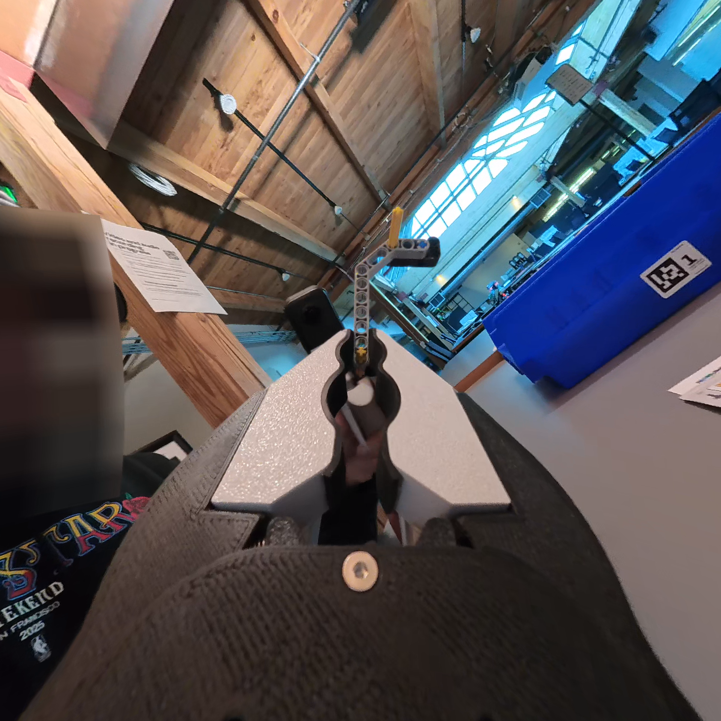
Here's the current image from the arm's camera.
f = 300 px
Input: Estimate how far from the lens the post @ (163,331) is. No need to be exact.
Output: 950 mm
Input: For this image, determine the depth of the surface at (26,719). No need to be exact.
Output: 39 mm
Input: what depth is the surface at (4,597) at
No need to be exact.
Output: 213 mm
